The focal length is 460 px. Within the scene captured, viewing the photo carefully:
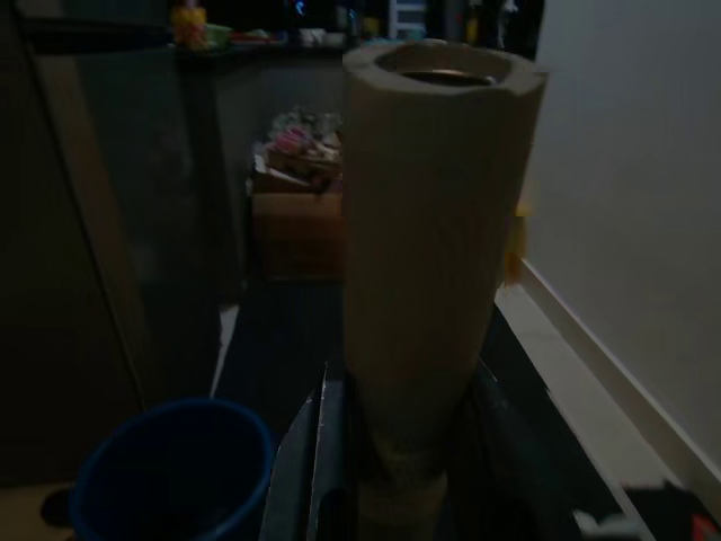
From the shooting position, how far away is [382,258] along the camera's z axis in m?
0.06

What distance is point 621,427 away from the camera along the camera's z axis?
91.9 centimetres

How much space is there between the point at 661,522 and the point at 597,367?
0.35 metres

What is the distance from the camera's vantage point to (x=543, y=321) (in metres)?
1.25

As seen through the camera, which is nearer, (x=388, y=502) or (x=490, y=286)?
(x=490, y=286)

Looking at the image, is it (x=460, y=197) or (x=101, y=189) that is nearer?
(x=460, y=197)

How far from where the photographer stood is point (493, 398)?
78 mm

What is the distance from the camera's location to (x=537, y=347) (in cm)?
114.9

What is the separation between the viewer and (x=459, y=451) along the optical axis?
0.268 ft

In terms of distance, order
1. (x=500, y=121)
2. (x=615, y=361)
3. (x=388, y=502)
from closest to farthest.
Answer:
1. (x=500, y=121)
2. (x=388, y=502)
3. (x=615, y=361)

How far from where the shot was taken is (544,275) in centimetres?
129.0

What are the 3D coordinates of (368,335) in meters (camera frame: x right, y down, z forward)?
(0.001, 0.011, 0.070)

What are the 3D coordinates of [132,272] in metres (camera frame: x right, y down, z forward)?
(-0.308, 0.010, 0.619)

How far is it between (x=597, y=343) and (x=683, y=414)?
24.4 centimetres

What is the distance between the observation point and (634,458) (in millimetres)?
854

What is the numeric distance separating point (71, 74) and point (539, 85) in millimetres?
579

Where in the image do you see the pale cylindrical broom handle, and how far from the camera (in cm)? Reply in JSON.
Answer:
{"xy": [423, 259], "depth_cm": 6.1}
